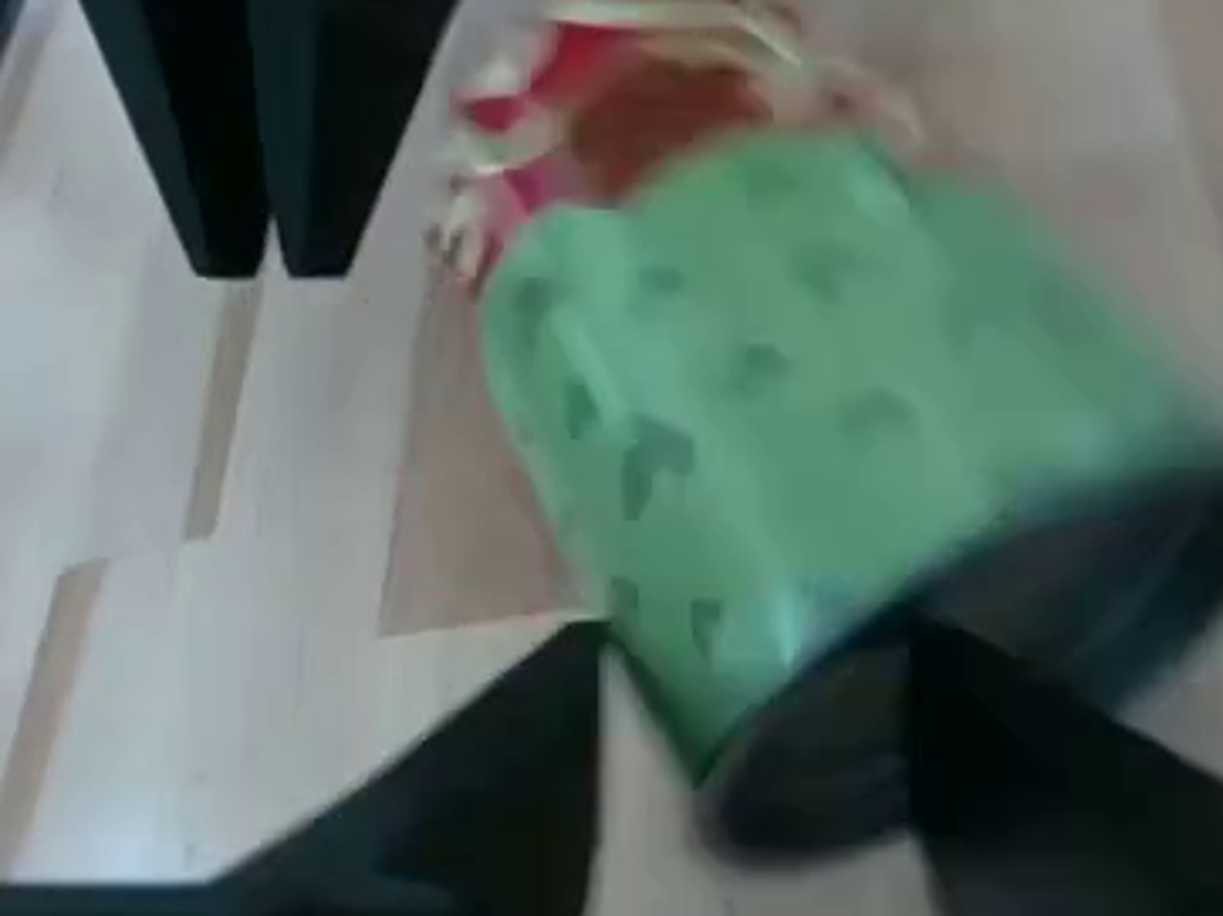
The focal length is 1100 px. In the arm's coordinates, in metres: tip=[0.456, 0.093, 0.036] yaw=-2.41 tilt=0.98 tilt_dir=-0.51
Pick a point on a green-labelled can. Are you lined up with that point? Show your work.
Green-labelled can: at (859, 434)
Spot straight below the gripper: (755, 668)
Offset right in the picture ≈ 0.019 m
Offset up in the picture ≈ 0.009 m
Picture right, in the arm's axes = (cos(yaw), sin(yaw)) = (cos(-2.41), sin(-2.41)) = (-0.744, -0.668)
Picture up, in the arm's axes = (-sin(yaw), cos(yaw)) = (0.668, -0.744)
Move = offset right × picture right + offset up × picture up = 0.019 × (-0.744, -0.668) + 0.009 × (0.668, -0.744) = (-0.008, -0.019) m
Goal = tip + move = (0.456, 0.093) + (-0.008, -0.019) = (0.448, 0.074) m
Distance to move = √((-0.008)² + (-0.019)²) = 0.021 m
Lined up (within 0.02 m)? 0.021 ≥ 0.02, so no
